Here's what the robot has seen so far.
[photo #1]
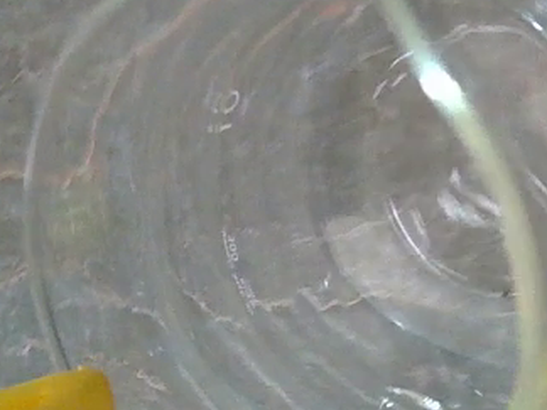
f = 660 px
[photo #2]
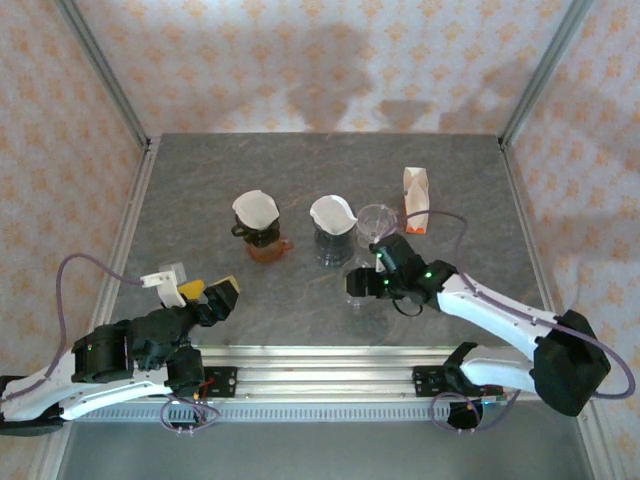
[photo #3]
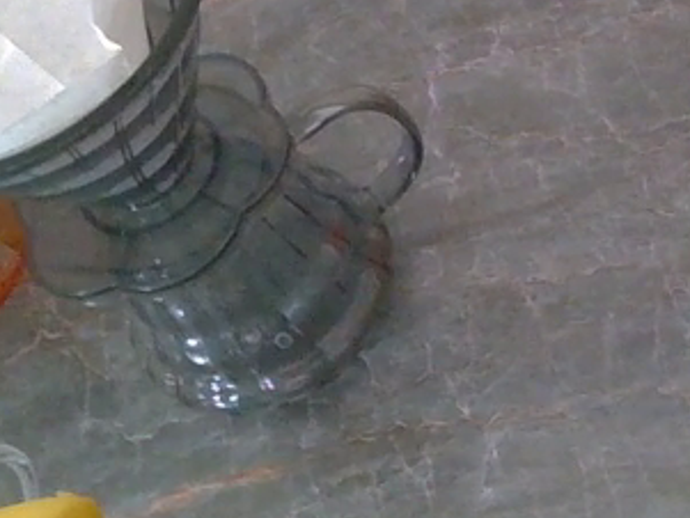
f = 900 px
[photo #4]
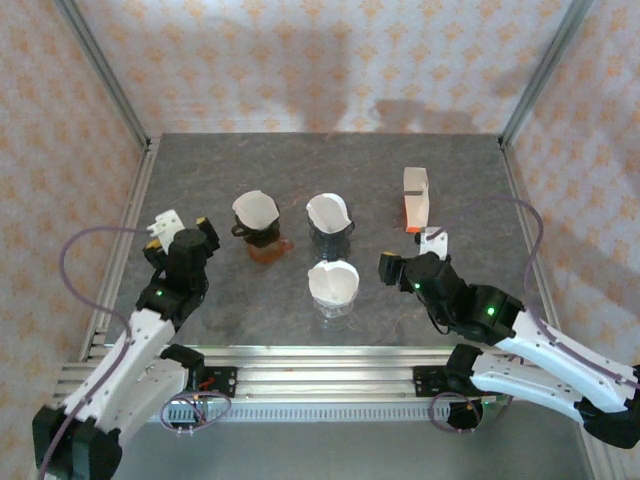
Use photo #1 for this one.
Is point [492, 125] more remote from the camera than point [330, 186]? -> Nope.
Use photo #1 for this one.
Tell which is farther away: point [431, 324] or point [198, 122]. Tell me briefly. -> Point [198, 122], by depth.
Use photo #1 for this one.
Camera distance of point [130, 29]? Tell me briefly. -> Maybe 21.6 cm.
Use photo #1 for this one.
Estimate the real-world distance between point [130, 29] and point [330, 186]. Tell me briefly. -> approx 8.8 cm
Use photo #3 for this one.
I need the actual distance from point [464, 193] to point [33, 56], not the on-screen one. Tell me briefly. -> Somewhere around 20.7 cm.
